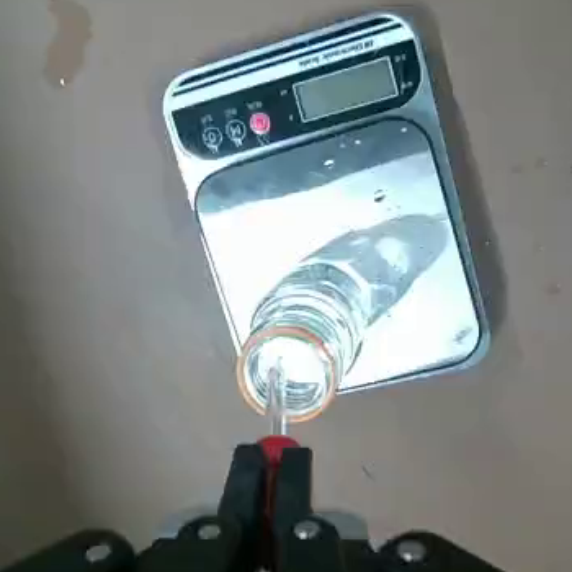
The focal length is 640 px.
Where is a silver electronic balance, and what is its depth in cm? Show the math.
Position in the image: (306, 138)
Edge pixels: (207, 250), (451, 179)
Apparent span = √((451 - 207)² + (250 - 179)²) = 254 px
True span ≈ 14.1 cm
Distance from the camera = focal length · true span / apparent span = 640 · 14.1 / 254 = 35.5 cm
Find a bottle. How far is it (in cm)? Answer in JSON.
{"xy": [311, 324], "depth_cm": 26.0}
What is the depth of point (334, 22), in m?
0.354
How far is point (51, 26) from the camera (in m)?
0.378
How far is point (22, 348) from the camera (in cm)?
42.9
